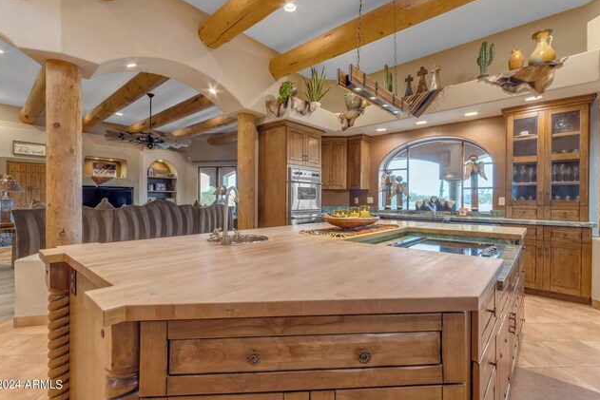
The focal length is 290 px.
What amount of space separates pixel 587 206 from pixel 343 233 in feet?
11.4

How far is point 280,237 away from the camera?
2005mm

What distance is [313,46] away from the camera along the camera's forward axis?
3755mm

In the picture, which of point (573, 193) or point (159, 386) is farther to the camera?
point (573, 193)

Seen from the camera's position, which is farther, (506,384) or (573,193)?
(573,193)

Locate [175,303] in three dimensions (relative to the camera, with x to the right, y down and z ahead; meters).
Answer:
(-0.31, 0.25, 0.71)

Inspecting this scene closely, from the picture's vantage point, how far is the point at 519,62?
10.9 ft

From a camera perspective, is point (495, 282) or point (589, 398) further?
point (589, 398)

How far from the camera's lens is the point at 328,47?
3594 millimetres

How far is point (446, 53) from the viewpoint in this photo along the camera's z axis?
14.8ft

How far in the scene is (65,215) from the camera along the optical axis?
95.1 inches

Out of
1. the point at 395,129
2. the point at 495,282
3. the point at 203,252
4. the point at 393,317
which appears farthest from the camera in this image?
the point at 395,129

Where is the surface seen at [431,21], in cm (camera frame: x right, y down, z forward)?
(166, -227, 367)

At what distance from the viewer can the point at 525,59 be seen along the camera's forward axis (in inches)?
153

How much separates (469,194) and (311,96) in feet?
10.2

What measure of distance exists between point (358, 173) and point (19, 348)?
5.06m

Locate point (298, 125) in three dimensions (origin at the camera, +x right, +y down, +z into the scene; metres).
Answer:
(-0.03, -1.16, 4.52)

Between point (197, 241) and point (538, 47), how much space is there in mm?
4020

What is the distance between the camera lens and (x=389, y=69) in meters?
5.06

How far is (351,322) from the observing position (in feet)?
2.59

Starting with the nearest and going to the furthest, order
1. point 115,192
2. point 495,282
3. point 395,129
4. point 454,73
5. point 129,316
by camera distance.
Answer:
point 129,316 < point 495,282 < point 454,73 < point 395,129 < point 115,192

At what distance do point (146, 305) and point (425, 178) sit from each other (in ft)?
17.9

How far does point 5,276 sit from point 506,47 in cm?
784
